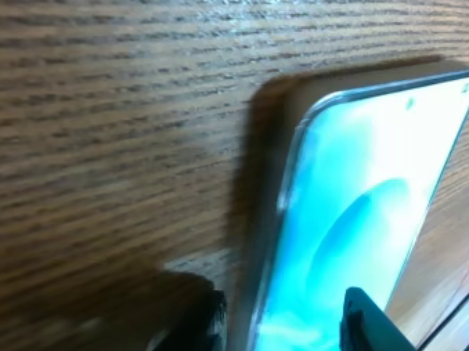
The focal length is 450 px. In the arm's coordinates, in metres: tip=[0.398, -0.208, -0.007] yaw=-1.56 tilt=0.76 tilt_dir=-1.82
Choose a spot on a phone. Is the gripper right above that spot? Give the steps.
Phone: pixel (374, 122)
Where the gripper would land: (270, 301)
Offset right in the image ~ 0.028 m
Offset up in the image ~ 0.035 m
Image right, in the arm's axes = (cos(yaw), sin(yaw)) = (cos(-1.56), sin(-1.56)) = (0.011, -1.000)
Image up, in the arm's axes = (-sin(yaw), cos(yaw)) = (1.000, 0.011)
Move = offset right * image right + offset up * image up = 0.028 * (0.011, -1.000) + 0.035 * (1.000, 0.011) = (0.035, -0.028) m
Goal = tip + move = (0.398, -0.208) + (0.035, -0.028) = (0.433, -0.236) m
Distance to move = sqrt(0.035**2 + (-0.028)**2) = 0.045 m
Lined up (within 0.02 m)? 0.045 >= 0.02, so no
